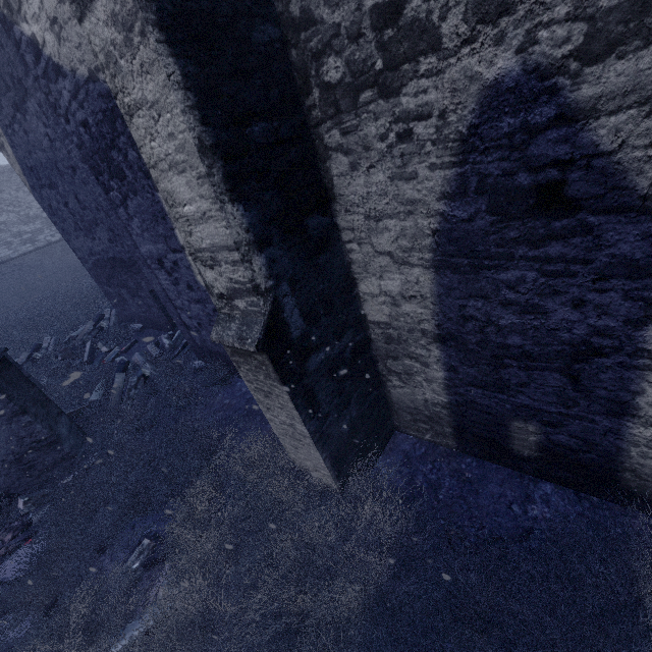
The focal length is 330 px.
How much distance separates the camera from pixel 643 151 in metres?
1.55

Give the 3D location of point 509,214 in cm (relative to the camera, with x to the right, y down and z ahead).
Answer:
(114, -69, 202)

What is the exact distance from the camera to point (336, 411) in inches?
124

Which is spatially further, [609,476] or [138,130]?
[609,476]

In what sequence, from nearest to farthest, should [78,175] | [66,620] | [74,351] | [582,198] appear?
1. [582,198]
2. [66,620]
3. [78,175]
4. [74,351]

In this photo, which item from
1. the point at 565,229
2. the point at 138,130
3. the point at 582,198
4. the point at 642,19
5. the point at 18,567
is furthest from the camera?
the point at 18,567

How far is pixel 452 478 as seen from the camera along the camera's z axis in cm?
343

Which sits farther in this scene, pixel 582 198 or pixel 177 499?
pixel 177 499

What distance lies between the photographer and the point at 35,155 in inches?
295

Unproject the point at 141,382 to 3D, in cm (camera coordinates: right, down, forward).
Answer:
(-362, 111, 639)

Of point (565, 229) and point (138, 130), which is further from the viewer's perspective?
point (138, 130)

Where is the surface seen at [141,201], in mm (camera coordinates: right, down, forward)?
(-2599, -1754, 4582)

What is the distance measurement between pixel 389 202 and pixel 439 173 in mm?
416

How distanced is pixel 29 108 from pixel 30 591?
806 cm

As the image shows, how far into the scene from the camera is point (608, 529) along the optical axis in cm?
247

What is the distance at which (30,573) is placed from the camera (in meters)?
3.65

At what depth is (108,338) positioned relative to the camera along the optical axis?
32.1ft

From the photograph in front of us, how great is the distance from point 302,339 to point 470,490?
233 cm

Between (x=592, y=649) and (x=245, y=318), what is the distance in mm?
3121

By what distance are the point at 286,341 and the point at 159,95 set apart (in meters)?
1.69

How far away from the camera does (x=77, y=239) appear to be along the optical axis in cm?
914

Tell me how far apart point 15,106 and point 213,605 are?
9.50 meters

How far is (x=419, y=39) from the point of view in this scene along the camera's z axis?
179 centimetres
